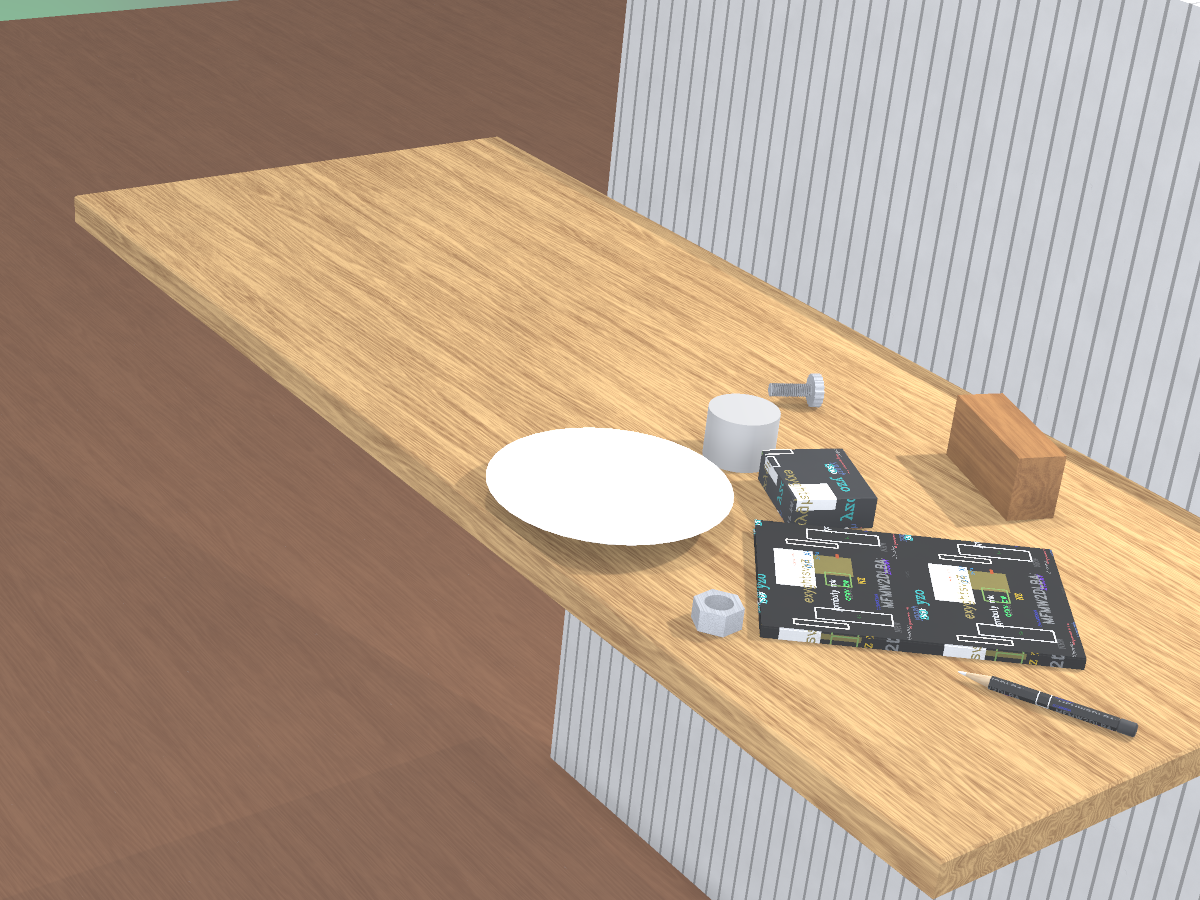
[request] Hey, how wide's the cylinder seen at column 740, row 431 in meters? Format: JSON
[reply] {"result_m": 0.06}
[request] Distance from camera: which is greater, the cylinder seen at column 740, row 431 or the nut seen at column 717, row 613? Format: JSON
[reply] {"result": "cylinder"}
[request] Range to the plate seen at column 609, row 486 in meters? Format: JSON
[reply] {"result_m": 1.60}
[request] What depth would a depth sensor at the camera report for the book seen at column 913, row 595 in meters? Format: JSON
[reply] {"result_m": 1.48}
